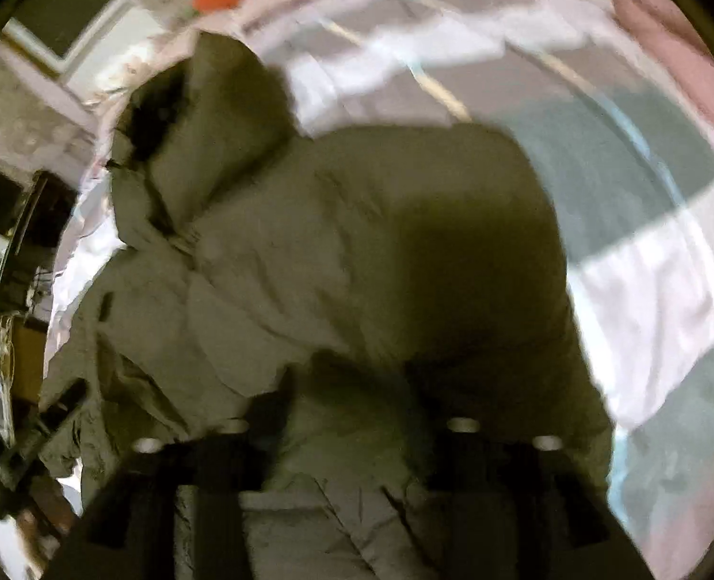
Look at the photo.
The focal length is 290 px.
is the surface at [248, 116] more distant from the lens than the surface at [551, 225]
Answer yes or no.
Yes.
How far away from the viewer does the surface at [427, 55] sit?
Approximately 29.3 centimeters.
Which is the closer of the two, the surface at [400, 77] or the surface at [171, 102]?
The surface at [400, 77].
